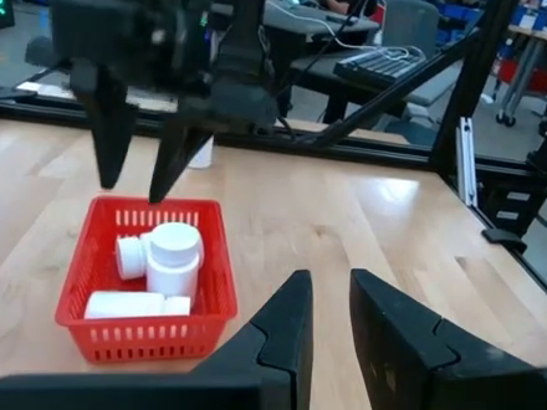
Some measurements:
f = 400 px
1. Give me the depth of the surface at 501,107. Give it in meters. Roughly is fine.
3.9 m
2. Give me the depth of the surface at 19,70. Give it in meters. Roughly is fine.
3.3 m
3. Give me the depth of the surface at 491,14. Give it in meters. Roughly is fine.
0.6 m
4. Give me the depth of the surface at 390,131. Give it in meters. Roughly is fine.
0.9 m
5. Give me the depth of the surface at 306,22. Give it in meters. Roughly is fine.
1.0 m
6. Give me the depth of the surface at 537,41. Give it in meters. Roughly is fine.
3.7 m
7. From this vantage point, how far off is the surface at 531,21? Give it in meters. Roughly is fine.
3.8 m
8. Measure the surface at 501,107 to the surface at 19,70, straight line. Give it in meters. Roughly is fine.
4.3 m
